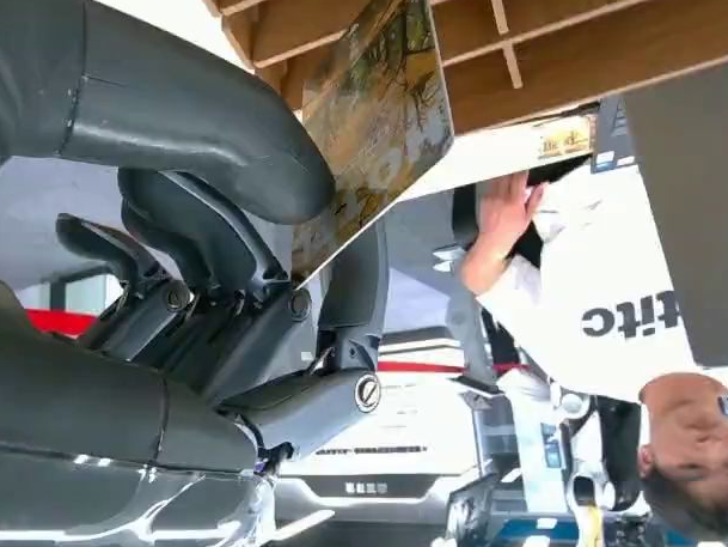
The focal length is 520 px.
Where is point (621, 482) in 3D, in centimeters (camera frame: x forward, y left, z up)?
(176.5, -85.1, -69.7)

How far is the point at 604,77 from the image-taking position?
0.717 feet

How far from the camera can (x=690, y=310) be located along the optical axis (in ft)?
1.033

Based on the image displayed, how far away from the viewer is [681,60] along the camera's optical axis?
0.679 ft

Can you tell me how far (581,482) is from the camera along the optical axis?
177.8 cm

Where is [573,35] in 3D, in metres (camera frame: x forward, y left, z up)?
(0.226, -0.089, 0.102)

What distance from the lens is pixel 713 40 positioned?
0.668ft

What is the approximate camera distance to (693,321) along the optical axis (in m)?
0.312

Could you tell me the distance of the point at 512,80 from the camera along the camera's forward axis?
233 millimetres

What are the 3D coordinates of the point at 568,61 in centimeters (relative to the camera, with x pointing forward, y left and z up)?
(22.5, -8.7, 9.0)

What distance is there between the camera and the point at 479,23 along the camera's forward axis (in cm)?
21.2

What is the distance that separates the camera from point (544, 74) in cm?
22.9
